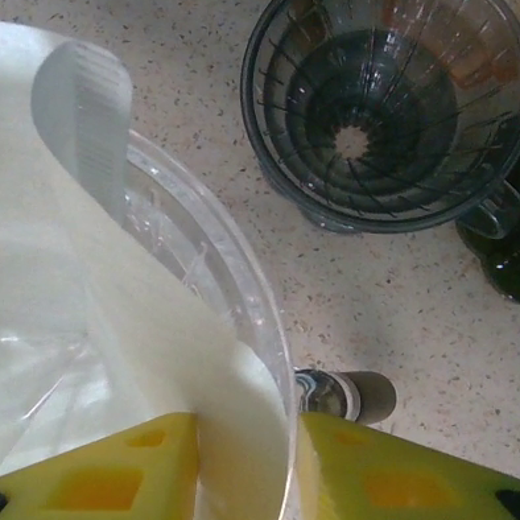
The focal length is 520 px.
Considering only up and down in the image, which one takes the gripper away from the grey dripper? Answer: down
Which lateral side of the grey dripper, as seen in the photo, are the fingertips on? Answer: left
